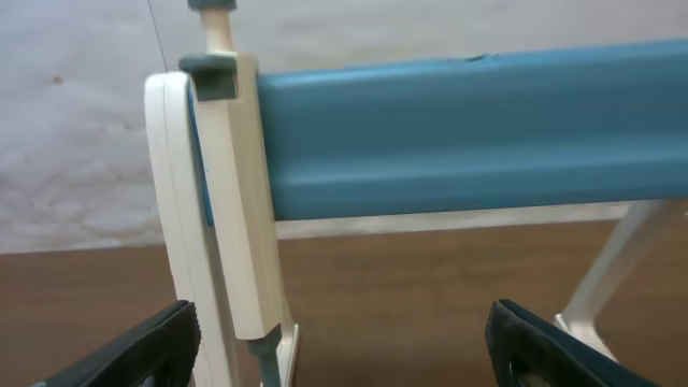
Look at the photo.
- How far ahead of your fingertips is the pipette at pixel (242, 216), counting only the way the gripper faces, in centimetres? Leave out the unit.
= 5.2
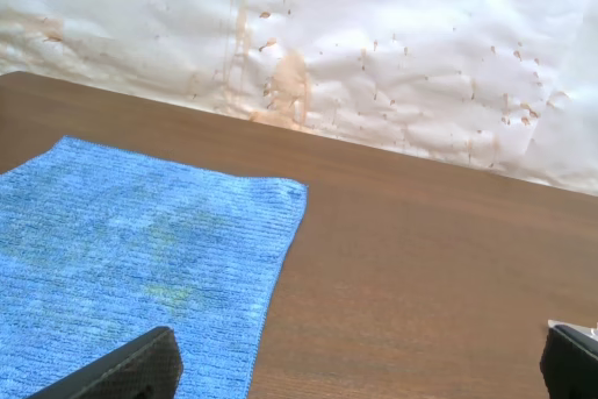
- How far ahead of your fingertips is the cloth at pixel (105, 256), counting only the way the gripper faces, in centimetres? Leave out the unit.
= 17.6
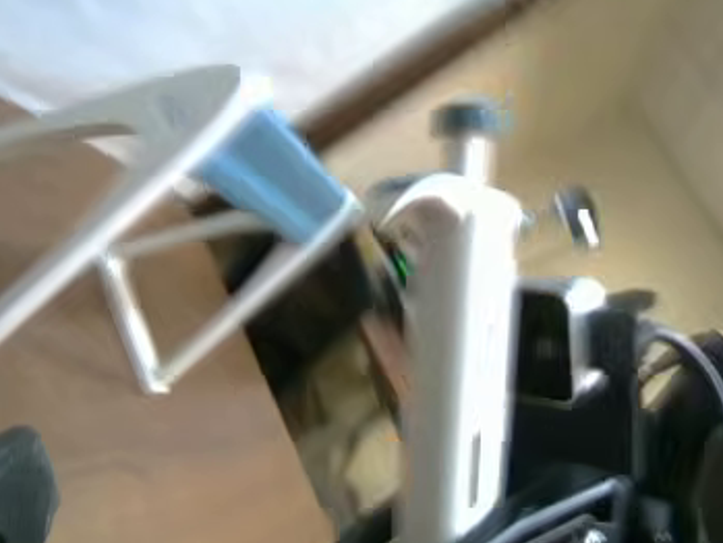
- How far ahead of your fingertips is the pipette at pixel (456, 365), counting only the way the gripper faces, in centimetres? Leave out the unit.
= 8.3
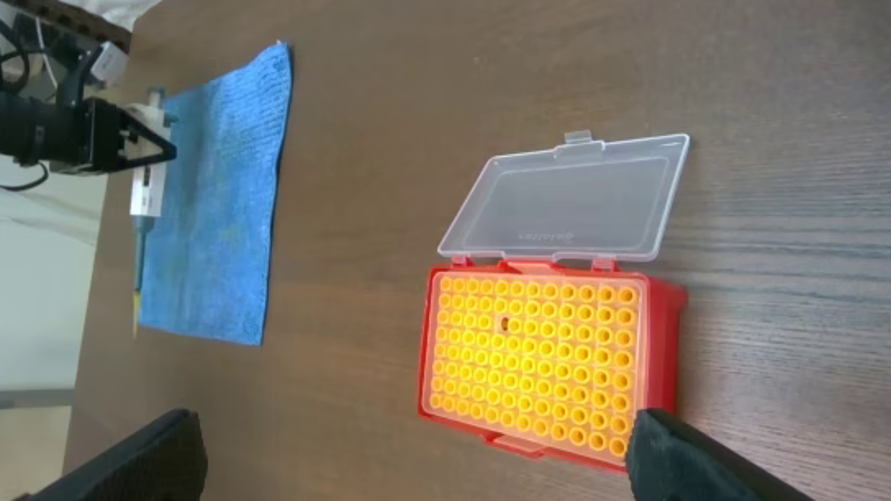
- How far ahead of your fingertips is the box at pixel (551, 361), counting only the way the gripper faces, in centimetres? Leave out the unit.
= 12.5
